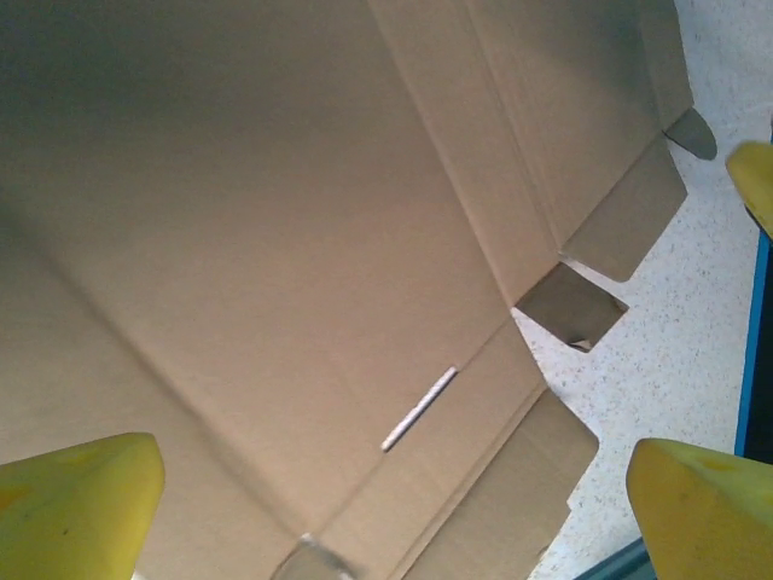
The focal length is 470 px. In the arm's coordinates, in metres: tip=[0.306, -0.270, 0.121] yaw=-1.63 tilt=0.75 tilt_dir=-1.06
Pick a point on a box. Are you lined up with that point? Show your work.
Box: pixel (283, 204)
Spot straight below the gripper: (220, 357)
Gap right in the picture ≈ 0.026 m
Gap up in the picture ≈ 0.059 m
Picture right, in the arm's axes = (cos(yaw), sin(yaw)) = (cos(-1.63), sin(-1.63)) = (-0.059, -0.998)
Picture up, in the arm's axes = (-sin(yaw), cos(yaw)) = (0.998, -0.059)
Move = gap right × picture right + gap up × picture up = 0.026 × (-0.059, -0.998) + 0.059 × (0.998, -0.059) = (0.057, -0.029) m
New position = tip + move = (0.306, -0.270) + (0.057, -0.029) = (0.363, -0.299) m
Distance to move = √(0.057² + (-0.029)²) = 0.064 m
Lined up (within 0.02 m)? 0.064 ≥ 0.02, so no
